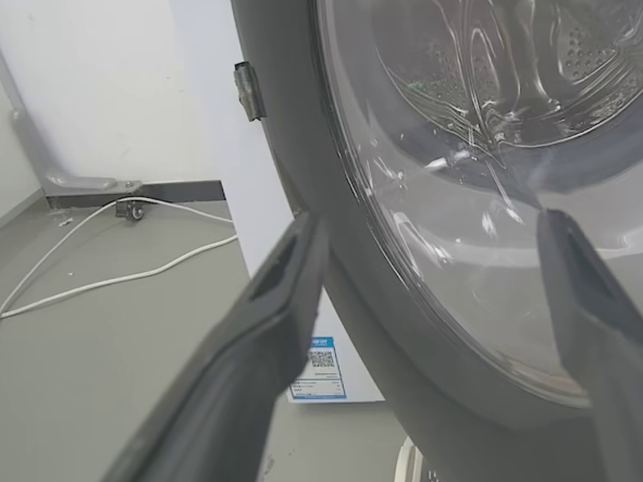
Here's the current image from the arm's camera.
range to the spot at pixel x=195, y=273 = 43in.
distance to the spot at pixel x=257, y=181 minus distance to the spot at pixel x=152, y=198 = -32in.
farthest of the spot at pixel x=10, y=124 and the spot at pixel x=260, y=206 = The spot at pixel x=10, y=124.
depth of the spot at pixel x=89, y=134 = 50in.
